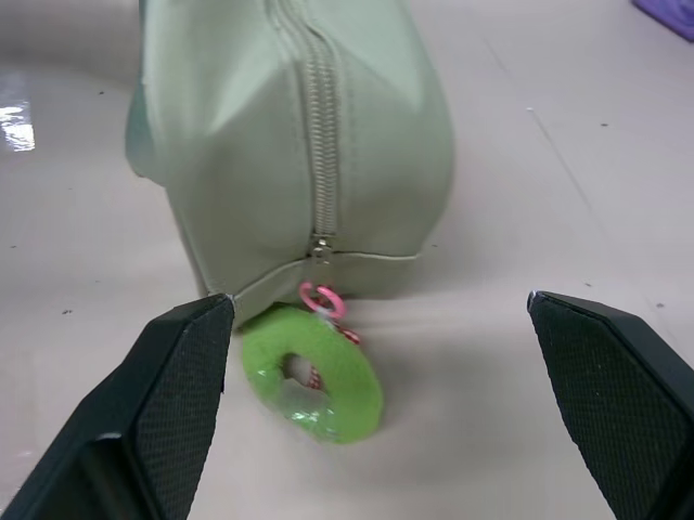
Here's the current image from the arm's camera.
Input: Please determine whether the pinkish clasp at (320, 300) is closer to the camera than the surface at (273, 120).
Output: No.
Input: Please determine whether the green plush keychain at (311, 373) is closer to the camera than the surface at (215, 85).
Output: No.
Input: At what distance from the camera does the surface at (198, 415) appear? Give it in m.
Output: The depth is 0.08 meters.
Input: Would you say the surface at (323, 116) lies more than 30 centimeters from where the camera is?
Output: No.
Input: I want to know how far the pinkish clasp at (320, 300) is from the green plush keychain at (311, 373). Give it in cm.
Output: roughly 3 centimeters
